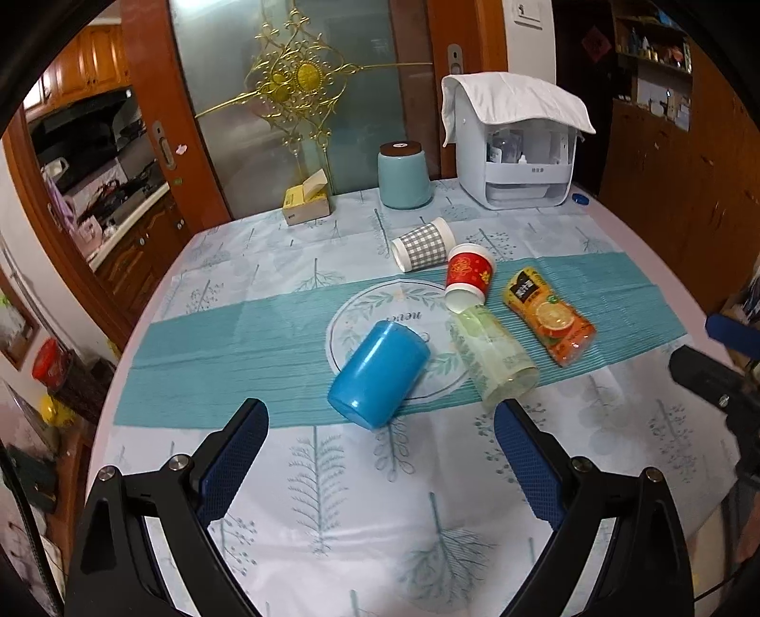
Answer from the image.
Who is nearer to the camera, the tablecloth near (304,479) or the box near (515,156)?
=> the tablecloth
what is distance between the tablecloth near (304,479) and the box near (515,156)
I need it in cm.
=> 64.2 centimetres
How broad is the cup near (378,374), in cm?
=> 7.0 centimetres
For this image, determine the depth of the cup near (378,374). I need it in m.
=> 0.277 metres
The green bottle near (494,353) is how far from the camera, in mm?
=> 267 millimetres
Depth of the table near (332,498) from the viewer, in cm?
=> 24.7 centimetres
